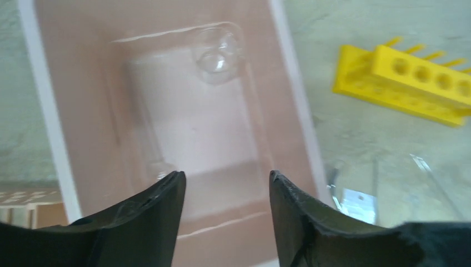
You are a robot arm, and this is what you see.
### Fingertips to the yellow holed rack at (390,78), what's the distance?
25.6 cm

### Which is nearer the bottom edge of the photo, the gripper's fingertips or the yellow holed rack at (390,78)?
the gripper's fingertips

